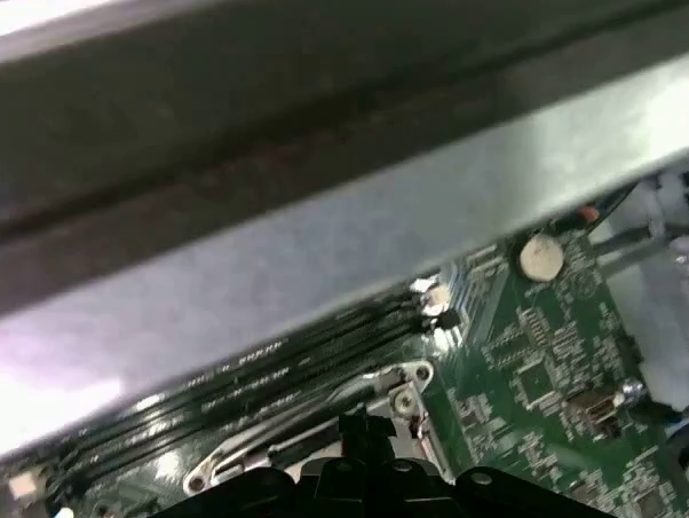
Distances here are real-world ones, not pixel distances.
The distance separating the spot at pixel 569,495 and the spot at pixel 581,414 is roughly four centimetres.
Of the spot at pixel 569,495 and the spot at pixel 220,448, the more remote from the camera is the spot at pixel 569,495.
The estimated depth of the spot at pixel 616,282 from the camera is twenty-two centimetres.
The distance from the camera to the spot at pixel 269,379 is seventeen centimetres.
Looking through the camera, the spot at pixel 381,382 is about eighteen centimetres away.
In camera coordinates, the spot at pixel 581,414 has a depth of nineteen centimetres.
